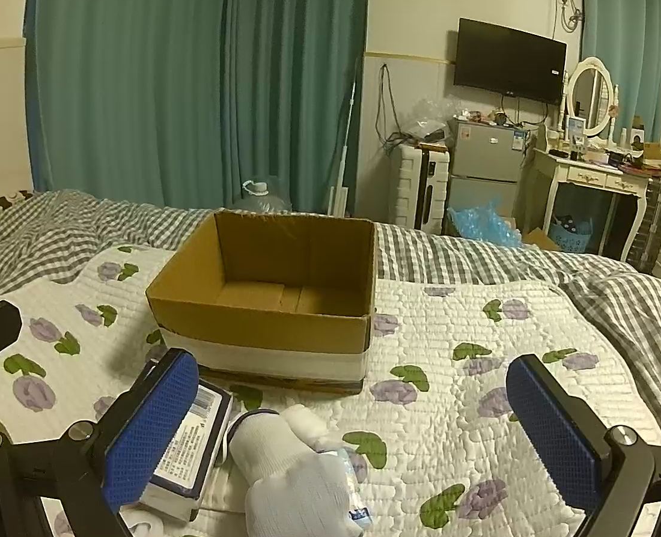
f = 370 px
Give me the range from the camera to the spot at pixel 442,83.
6.3 ft
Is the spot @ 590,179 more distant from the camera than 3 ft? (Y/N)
Y
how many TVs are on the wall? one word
One
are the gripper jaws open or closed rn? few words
open, jaws wide apart
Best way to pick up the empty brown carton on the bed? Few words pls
pinch one side wall, lift gently
